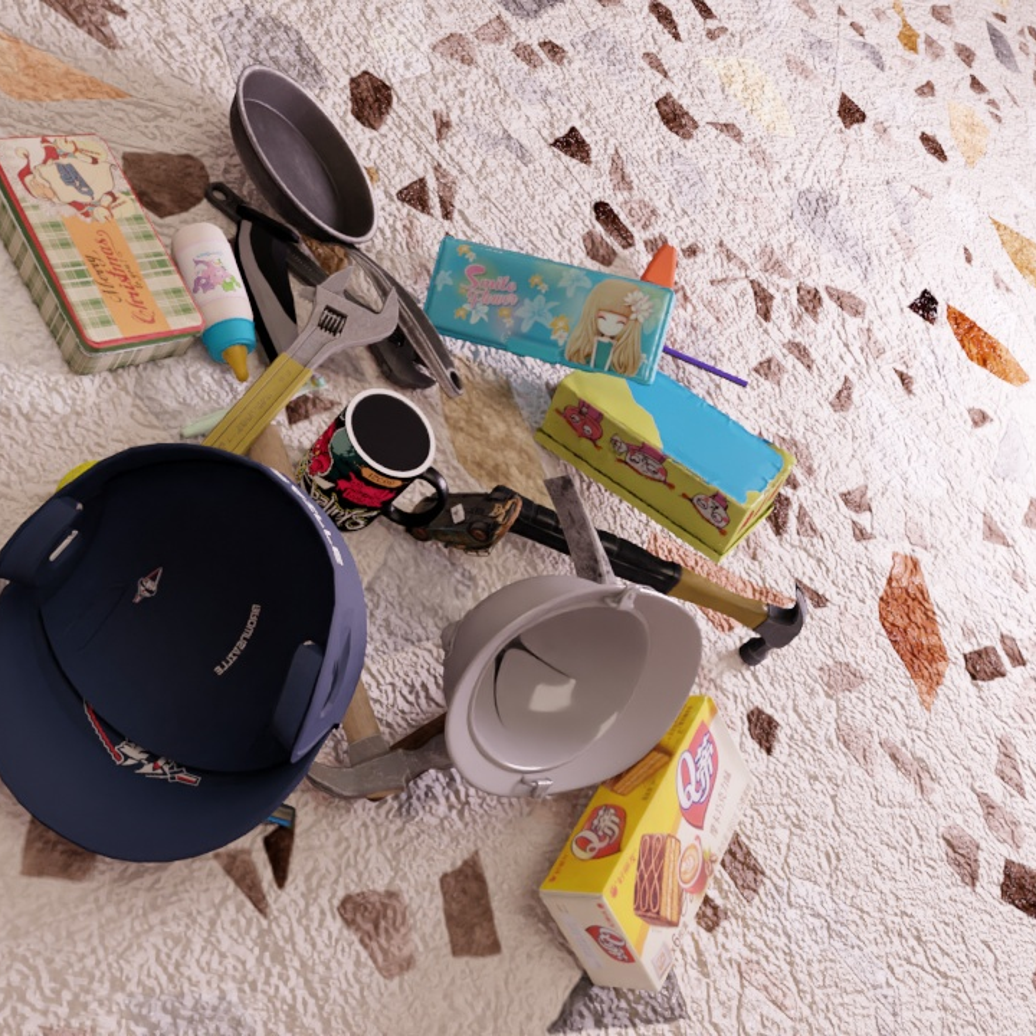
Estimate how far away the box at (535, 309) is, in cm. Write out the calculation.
Edge pixels: (429, 284), (664, 337)
Physical size ≈ 23.3 cm
Apparent size = √((664 − 429)² + (337 − 284)²) = 241 px
Focal length ≈ 1320 px
Distance from the camera = focal length × physical size ÷ apparent size = 1320 × 23.3 ÷ 241 = 127.6 cm
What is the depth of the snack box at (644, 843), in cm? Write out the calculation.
Edge pixels: (712, 698), (584, 972)
Physical size ≈ 24.5 cm
Apparent size = √((712 − 584)² + (972 − 698)²) = 302 px
Distance from the camera = focal length × physical size ÷ apparent size = 1320 × 24.5 ÷ 302 = 107.1 cm
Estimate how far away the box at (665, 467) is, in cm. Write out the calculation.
Edge pixels: (559, 381), (767, 514)
Physical size ≈ 23.6 cm
Apparent size = √((767 − 559)² + (514 − 381)²) = 247 px
Distance from the camera = focal length × physical size ÷ apparent size = 1320 × 23.6 ÷ 247 = 126.1 cm
